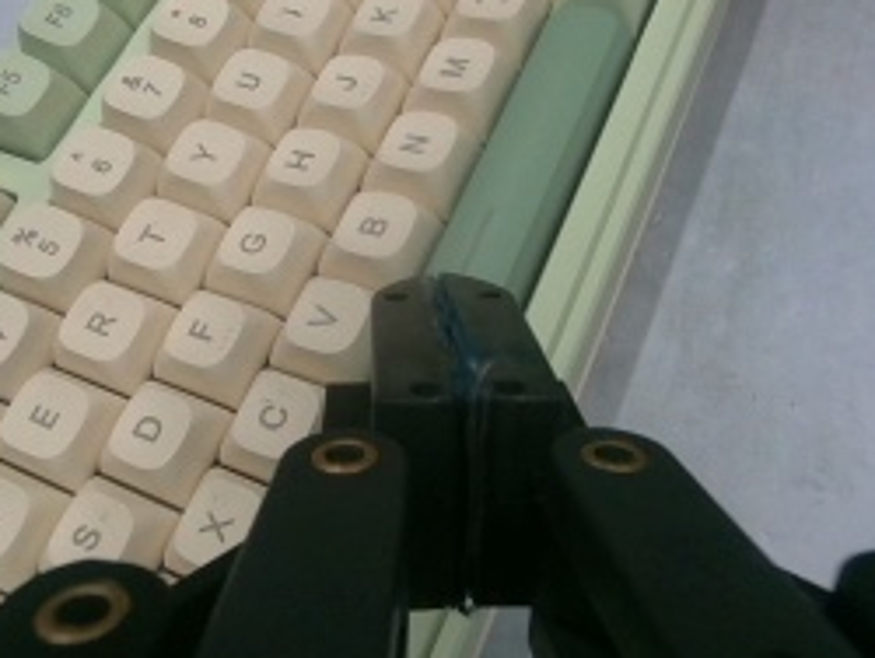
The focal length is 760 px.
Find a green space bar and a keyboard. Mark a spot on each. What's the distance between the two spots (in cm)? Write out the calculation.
Green space bar: pixel (533, 166), depth ≈ 13.2 cm
Keyboard: pixel (239, 145), depth ≈ 14.3 cm
Difference across the image ≈ 5.4 cm
Depth difference = 14.3 - 13.2 = 1.1 cm
Straight-line distance = √(difference across the image² + depth difference²) = √(5.4² + 1.1²) = 5.5 cm
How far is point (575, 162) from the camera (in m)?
0.138
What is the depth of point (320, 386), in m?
0.122
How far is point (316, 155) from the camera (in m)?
0.140
